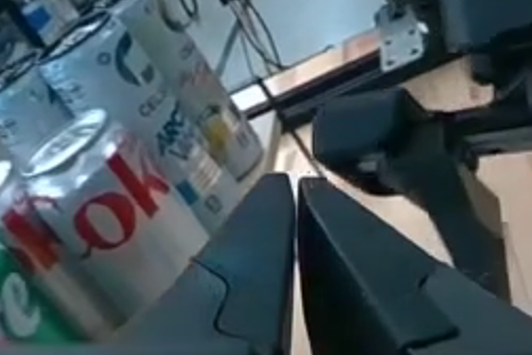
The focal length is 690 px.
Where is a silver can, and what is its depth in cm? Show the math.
Pixel: (106, 201)
Opposite edges: (65, 249), (162, 173)
Size in the image = sqrt((162 - 65)^2 + (249 - 173)^2) = 123 px
Physical size: about 6.3 cm
Depth = focal length * physical size / size in the image = 690 * 6.3 / 123 = 35.3 cm
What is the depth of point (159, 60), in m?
0.43
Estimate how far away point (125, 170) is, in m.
0.35
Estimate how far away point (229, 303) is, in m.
0.06
